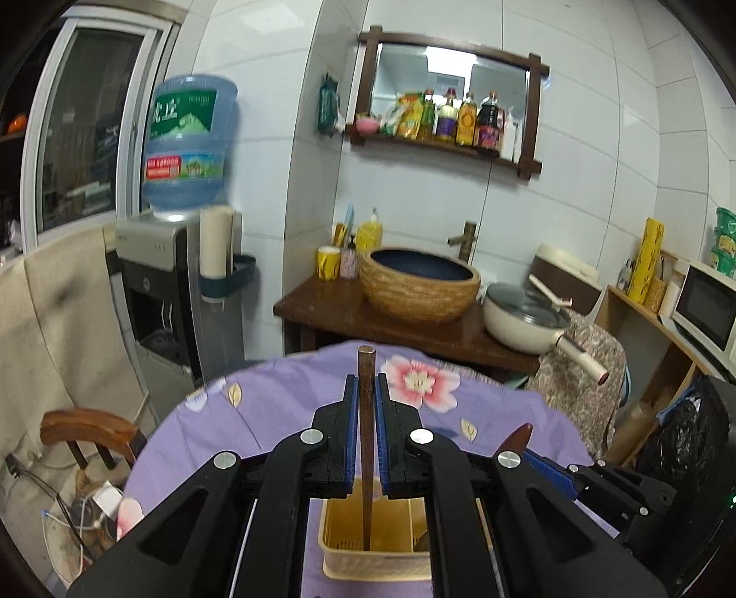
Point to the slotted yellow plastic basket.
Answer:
(375, 558)

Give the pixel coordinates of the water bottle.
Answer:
(187, 138)

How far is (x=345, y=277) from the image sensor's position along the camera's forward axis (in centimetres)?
106.7

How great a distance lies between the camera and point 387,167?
1.007 meters

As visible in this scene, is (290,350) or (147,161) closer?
(147,161)

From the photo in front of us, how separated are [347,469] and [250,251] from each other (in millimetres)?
867

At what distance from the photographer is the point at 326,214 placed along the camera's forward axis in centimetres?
105.2

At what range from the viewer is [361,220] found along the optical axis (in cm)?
110.9

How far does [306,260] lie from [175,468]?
2.613ft

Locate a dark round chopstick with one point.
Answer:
(366, 441)

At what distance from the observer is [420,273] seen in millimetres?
1002

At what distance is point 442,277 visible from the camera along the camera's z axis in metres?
0.974

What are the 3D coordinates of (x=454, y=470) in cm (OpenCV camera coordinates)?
(2.4, 4.4, 6.5)

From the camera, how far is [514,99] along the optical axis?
77.2cm

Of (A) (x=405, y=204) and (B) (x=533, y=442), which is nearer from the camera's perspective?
(B) (x=533, y=442)

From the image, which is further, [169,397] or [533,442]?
[169,397]

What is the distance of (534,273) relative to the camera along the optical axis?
35.37 inches

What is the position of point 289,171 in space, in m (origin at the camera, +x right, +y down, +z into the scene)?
(-0.218, -0.385, 0.701)

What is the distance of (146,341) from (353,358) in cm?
75.1

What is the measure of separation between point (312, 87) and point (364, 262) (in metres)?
0.574

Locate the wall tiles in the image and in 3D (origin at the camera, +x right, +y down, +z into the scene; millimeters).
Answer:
[574, 192], at (848, -477, 856)
